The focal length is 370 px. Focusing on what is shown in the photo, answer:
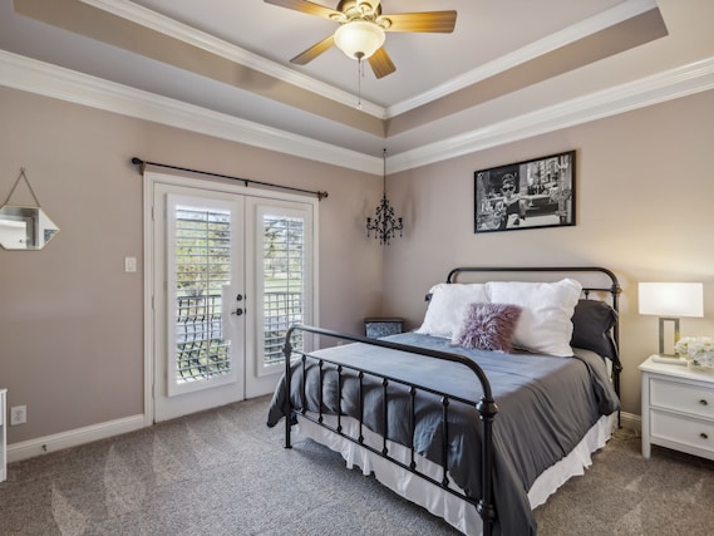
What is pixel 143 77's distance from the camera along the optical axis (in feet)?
8.88

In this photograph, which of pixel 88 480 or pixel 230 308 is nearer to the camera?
pixel 88 480

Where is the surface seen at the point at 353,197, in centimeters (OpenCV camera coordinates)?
(-5, -86, 454)

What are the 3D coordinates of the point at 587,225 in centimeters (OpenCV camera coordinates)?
(195, -36, 317)

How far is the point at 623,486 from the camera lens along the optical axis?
2.16 meters

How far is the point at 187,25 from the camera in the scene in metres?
2.53

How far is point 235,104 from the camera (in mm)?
3169

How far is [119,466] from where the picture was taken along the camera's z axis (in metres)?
2.41

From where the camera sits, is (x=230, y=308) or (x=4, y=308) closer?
(x=4, y=308)

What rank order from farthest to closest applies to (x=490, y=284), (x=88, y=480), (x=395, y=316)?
(x=395, y=316), (x=490, y=284), (x=88, y=480)

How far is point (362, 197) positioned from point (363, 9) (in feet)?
8.58

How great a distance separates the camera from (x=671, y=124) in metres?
2.76

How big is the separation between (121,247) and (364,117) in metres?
2.52

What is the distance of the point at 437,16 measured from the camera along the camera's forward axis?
2.03 meters

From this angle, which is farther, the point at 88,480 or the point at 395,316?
the point at 395,316

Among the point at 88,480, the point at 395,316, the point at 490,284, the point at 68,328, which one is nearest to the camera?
the point at 88,480

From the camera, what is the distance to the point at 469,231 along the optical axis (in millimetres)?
3958

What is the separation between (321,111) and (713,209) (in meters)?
3.09

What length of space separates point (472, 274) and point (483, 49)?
6.77ft

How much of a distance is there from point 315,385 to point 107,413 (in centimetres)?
171

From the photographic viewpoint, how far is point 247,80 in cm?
292

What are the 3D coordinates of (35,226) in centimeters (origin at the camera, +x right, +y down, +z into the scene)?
(-223, -29, 254)

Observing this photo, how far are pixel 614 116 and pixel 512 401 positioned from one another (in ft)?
8.49
